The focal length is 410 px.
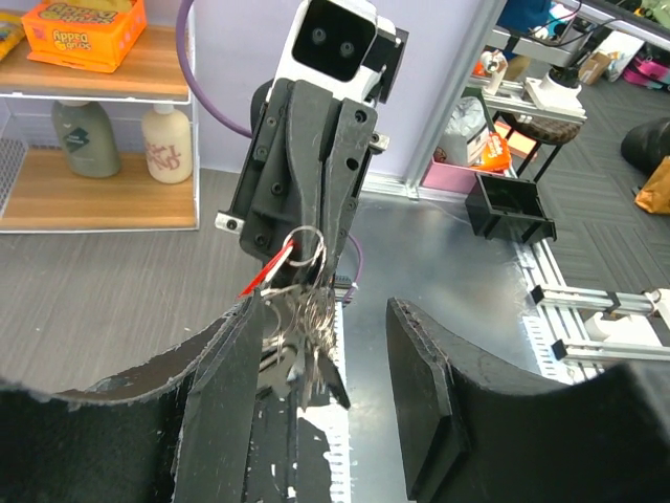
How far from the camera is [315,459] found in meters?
0.523

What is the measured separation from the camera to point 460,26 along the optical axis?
2.171 ft

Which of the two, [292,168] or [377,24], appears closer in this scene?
[292,168]

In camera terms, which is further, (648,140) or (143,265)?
(648,140)

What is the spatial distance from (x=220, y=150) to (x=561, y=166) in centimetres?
252.6

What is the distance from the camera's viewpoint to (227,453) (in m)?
0.095

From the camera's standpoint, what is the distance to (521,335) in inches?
28.10

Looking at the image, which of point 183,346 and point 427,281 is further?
point 427,281

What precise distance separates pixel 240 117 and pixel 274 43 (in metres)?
0.157

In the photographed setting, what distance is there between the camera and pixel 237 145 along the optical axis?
0.803 metres

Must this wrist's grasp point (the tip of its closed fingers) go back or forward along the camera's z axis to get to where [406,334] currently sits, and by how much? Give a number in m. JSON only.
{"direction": "back", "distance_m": 0.041}

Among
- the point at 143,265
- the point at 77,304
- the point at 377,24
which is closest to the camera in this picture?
the point at 377,24

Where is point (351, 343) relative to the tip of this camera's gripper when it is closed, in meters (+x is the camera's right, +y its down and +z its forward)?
(0.027, 0.121, 0.490)

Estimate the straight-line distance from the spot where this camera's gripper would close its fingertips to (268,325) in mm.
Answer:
31

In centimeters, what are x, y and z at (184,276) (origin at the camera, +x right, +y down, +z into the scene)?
(-24.1, 3.6, 65.3)

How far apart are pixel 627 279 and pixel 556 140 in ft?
3.540

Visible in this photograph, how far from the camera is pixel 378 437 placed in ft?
1.827

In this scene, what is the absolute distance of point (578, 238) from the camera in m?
2.198

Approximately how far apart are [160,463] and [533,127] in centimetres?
154.5

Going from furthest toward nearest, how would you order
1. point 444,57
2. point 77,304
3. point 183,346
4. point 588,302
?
point 588,302 → point 444,57 → point 77,304 → point 183,346

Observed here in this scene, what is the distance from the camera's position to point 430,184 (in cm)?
90.6

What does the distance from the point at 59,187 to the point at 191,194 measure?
21.6 cm

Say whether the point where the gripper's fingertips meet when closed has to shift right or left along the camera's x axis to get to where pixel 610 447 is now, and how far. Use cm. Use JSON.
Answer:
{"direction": "right", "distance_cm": 2.9}

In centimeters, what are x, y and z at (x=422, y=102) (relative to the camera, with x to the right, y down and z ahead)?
(16.2, -28.4, 76.9)

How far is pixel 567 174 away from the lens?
2.594 m

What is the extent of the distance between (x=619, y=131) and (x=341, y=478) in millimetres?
3632

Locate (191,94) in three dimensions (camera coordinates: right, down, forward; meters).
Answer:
(-0.191, -0.210, 0.539)
